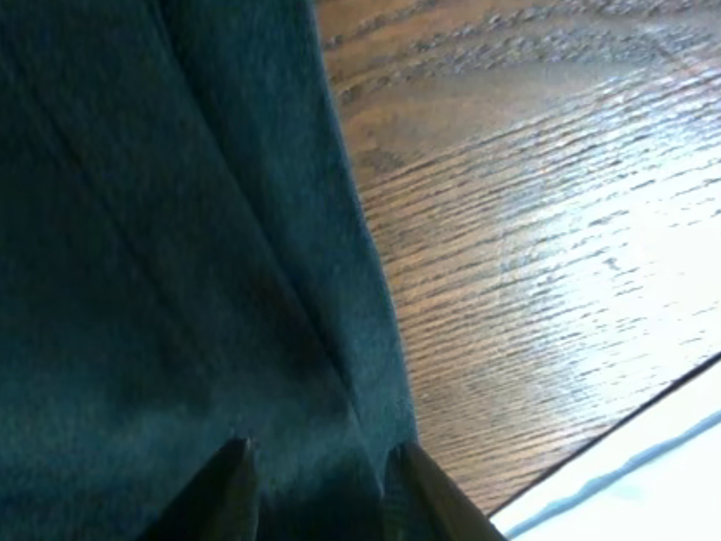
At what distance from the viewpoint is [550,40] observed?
0.085 metres

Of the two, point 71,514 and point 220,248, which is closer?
point 220,248

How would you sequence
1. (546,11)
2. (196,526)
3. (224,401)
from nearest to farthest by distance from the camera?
(196,526) → (546,11) → (224,401)

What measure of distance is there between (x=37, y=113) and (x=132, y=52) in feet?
0.060

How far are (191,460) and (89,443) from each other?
0.070 ft

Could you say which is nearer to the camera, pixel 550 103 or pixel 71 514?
pixel 550 103

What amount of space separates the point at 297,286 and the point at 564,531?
85mm

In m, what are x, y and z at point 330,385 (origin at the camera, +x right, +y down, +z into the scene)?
(-0.006, 0.022, 0.108)

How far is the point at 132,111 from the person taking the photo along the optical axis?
0.274 ft

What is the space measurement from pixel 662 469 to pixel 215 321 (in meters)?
0.095

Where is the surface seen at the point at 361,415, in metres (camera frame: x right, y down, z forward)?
(0.000, 0.028, 0.112)

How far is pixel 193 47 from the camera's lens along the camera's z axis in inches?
3.14

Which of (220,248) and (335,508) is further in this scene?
(335,508)

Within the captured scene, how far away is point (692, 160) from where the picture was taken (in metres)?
0.094

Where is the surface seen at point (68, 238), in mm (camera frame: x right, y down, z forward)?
(-50, -5, 92)

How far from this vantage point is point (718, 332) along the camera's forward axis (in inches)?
4.29

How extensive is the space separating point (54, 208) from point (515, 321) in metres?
0.084

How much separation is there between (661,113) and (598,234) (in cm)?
2.1

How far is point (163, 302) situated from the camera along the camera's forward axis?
98mm

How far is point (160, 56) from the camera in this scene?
8.0 cm

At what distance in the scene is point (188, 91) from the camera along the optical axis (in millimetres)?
83

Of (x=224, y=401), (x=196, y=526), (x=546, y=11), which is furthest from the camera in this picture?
(x=224, y=401)

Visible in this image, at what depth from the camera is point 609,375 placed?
0.371ft
